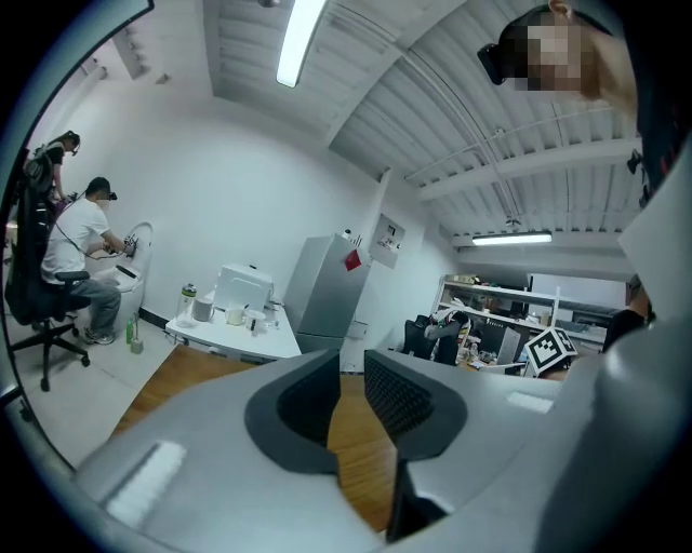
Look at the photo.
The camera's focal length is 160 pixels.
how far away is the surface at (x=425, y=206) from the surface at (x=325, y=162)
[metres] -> 1.71 m
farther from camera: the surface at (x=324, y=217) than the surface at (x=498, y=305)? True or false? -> False
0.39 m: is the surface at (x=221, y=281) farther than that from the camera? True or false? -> True
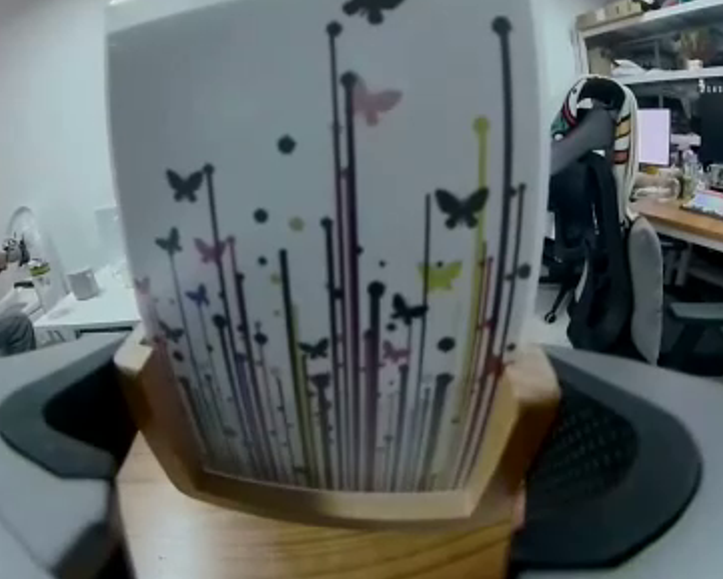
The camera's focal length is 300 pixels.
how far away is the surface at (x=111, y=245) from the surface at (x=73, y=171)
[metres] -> 1.09 m
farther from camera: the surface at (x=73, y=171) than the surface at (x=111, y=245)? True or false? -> True
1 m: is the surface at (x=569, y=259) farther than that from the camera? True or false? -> True
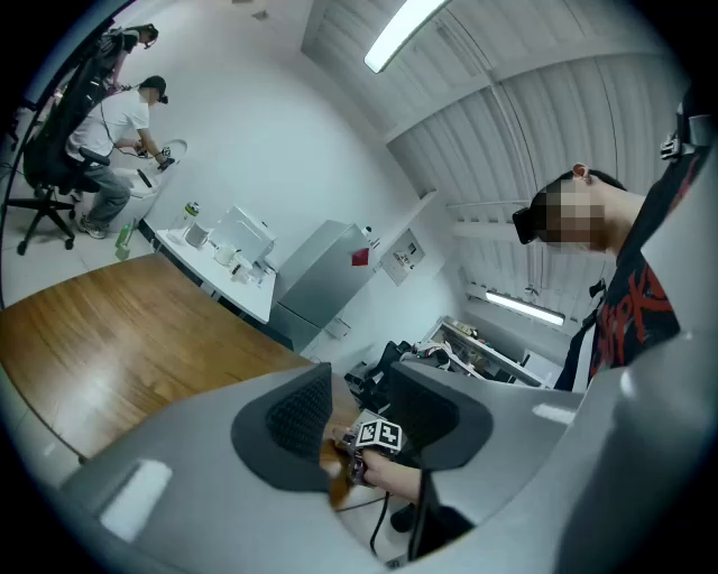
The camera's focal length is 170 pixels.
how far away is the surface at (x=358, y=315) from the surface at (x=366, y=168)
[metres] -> 1.76 m
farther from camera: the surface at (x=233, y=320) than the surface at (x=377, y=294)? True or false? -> False
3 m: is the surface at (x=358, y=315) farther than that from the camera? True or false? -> False
